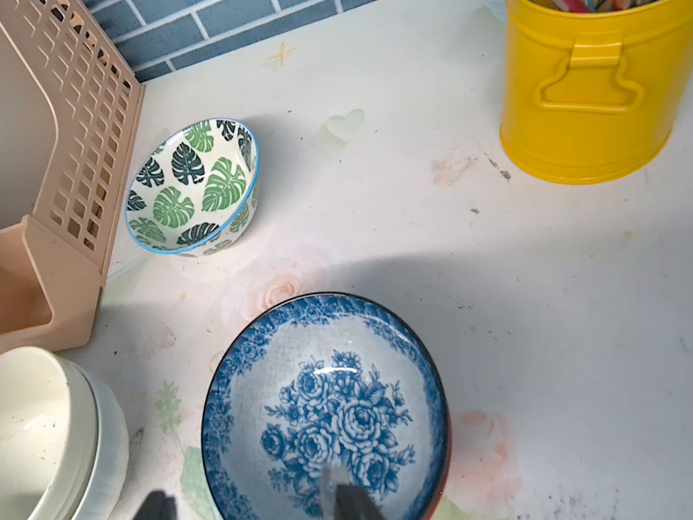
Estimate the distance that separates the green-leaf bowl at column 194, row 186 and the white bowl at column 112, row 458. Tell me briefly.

22.8 cm or so.

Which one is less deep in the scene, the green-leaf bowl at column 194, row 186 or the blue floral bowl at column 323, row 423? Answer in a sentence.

That would be the blue floral bowl.

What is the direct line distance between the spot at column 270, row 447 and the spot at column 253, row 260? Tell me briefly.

Close to 14.9 cm.

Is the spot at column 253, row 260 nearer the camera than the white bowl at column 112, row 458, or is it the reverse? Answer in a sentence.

That would be the white bowl at column 112, row 458.

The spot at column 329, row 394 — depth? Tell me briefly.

Depth: 26.1 cm.

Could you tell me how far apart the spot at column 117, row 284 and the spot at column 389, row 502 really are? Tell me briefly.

Looks like 29.0 cm.

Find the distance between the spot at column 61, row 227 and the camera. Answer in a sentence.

Its depth is about 34.0 cm.

